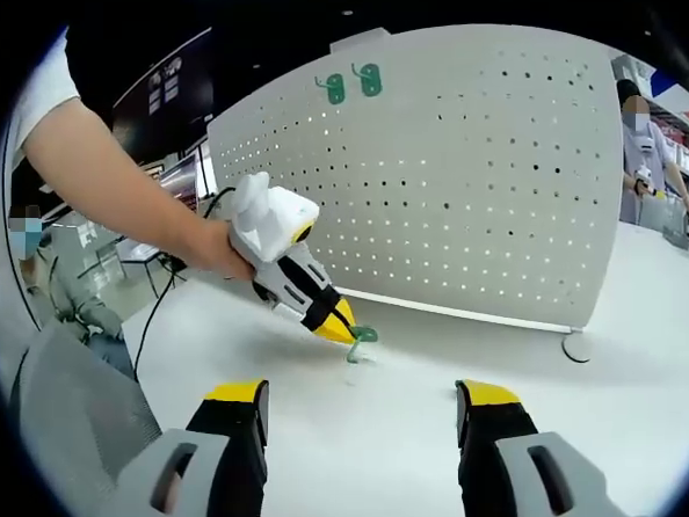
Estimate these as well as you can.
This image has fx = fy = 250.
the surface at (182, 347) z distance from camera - 32.6 centimeters
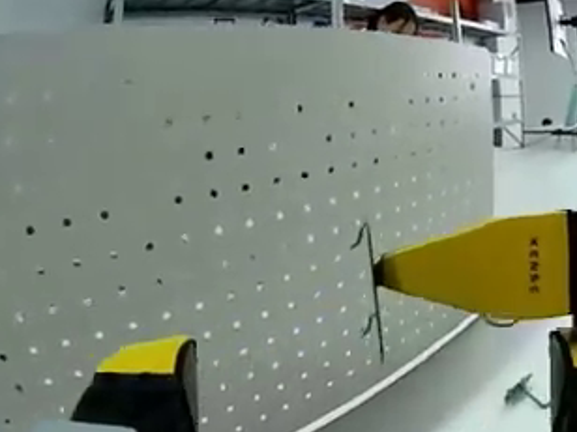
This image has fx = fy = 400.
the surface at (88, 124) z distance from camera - 21.6 centimeters
